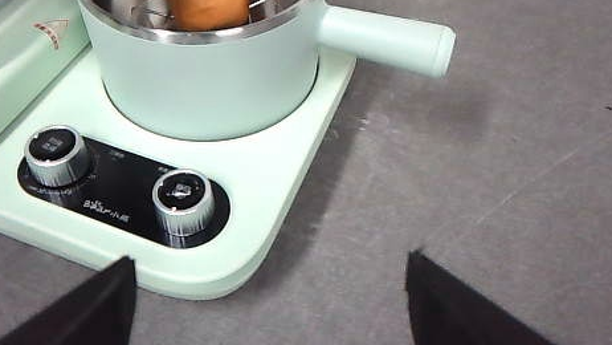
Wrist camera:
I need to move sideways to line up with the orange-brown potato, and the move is 3.8 centimetres to the left.
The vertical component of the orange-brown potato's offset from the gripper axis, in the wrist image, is 1.2 centimetres up.
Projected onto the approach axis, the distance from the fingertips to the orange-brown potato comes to 26.6 centimetres.
